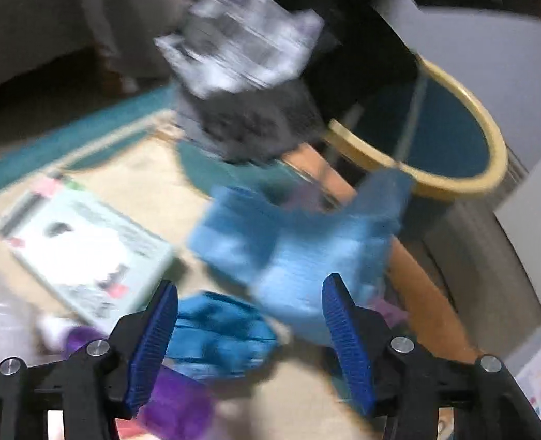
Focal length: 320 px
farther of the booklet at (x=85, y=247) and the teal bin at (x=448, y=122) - the teal bin
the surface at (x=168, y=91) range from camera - 10.9 inches
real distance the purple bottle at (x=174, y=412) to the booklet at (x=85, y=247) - 4.8 inches
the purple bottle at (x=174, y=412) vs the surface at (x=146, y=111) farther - the surface at (x=146, y=111)
